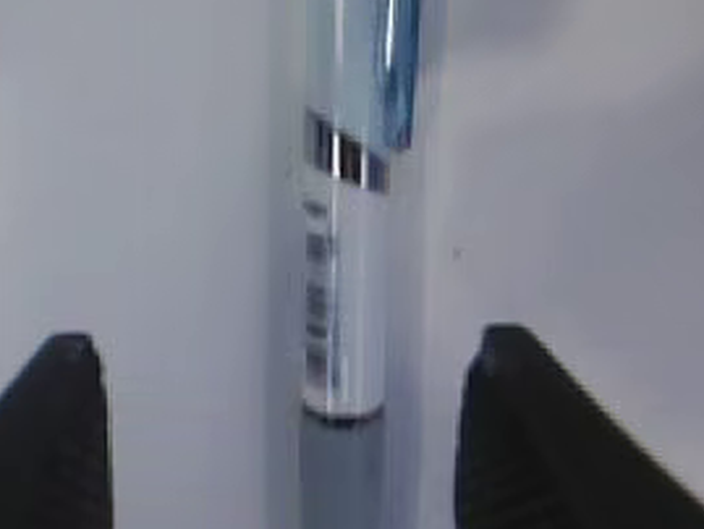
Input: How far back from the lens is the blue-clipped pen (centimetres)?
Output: 17.5 centimeters.
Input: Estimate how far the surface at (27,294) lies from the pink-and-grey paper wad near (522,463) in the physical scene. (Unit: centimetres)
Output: Not found.
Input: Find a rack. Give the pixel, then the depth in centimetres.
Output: Not found.
